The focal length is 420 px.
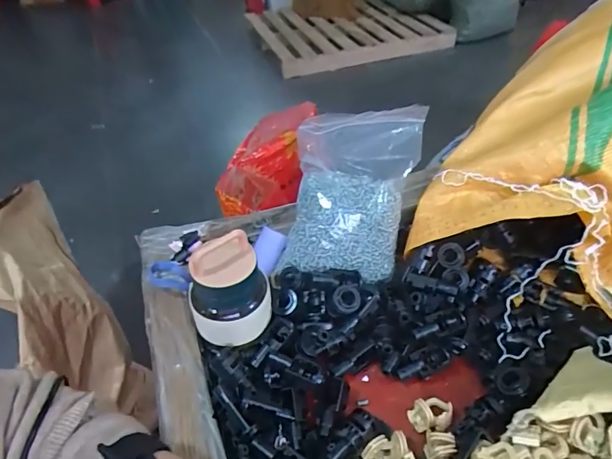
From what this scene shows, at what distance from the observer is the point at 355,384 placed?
408 mm

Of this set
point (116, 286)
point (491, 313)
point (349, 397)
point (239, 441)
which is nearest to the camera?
point (239, 441)

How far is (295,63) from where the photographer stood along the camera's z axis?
278.2 cm

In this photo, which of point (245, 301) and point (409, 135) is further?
point (409, 135)

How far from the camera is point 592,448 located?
31.2 cm

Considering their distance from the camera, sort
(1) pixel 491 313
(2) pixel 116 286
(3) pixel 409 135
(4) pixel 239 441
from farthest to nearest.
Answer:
(2) pixel 116 286
(3) pixel 409 135
(1) pixel 491 313
(4) pixel 239 441

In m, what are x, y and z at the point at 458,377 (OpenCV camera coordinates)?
(0.150, 0.146, 0.412)

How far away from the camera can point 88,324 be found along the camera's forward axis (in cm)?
81.7

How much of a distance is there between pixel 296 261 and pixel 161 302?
0.15 metres

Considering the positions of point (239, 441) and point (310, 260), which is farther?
point (310, 260)

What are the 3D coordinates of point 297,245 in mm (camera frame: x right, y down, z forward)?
(-9, 17, 459)

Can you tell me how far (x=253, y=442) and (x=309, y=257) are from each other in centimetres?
18.7

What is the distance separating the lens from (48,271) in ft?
2.51

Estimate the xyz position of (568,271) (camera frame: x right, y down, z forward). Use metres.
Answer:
(0.268, 0.043, 0.428)

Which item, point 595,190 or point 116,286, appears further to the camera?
point 116,286

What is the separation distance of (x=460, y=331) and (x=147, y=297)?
1.108ft

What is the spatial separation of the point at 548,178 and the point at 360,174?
7.46 inches

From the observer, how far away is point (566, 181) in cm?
41.1

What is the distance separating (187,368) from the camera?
405 mm

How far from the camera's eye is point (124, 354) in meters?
0.85

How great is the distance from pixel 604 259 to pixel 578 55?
0.786 ft

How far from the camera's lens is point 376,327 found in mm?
424

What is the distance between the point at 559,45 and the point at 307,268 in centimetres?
40.1
